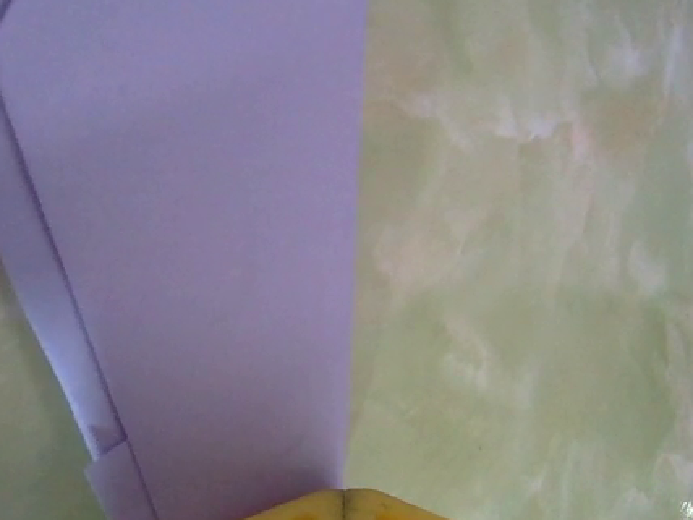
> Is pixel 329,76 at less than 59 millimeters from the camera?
No
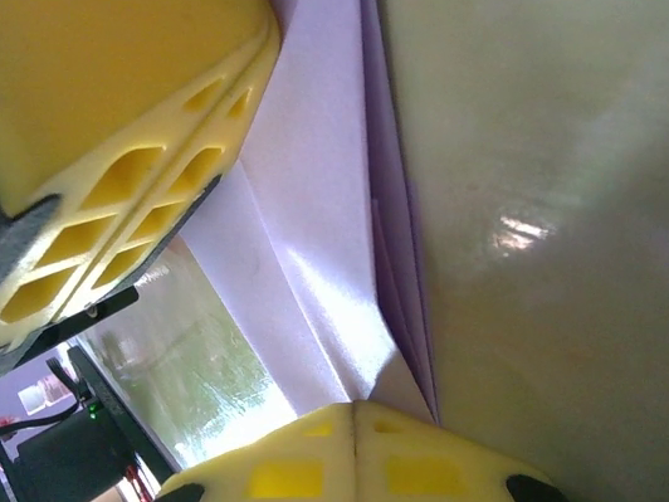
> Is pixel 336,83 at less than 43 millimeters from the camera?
No
